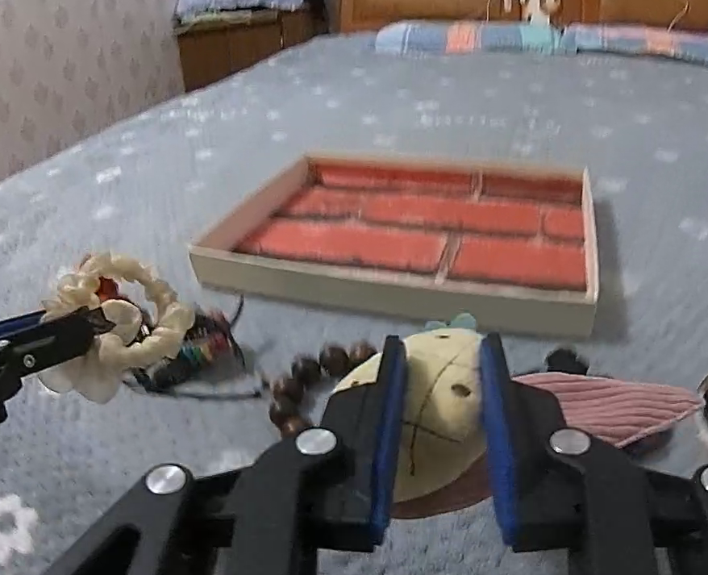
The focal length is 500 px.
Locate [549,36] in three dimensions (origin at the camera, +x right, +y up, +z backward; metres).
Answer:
(0.608, 0.796, -1.350)

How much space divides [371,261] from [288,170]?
18.9cm

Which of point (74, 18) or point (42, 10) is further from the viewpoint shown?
point (74, 18)

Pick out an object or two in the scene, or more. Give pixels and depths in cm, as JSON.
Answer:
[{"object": "light plush pineapple clip", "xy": [438, 414], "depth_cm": 11.1}]

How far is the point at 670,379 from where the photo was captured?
0.877 ft

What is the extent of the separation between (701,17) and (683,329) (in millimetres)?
1761

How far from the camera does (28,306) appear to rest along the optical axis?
16.51 inches

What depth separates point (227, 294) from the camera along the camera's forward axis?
41.7 cm

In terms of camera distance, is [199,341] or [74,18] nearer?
[199,341]

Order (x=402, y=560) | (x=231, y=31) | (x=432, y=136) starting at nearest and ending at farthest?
(x=402, y=560) < (x=432, y=136) < (x=231, y=31)

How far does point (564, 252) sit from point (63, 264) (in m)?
0.52

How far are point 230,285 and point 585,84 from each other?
37.60 inches

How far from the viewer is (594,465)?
66 millimetres

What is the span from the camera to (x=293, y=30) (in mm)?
1872

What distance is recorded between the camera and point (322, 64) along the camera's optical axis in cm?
138.2

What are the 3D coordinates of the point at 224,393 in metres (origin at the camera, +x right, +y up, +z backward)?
(-0.088, -0.071, -0.321)

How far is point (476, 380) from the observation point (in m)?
0.11

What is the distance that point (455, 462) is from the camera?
0.11m
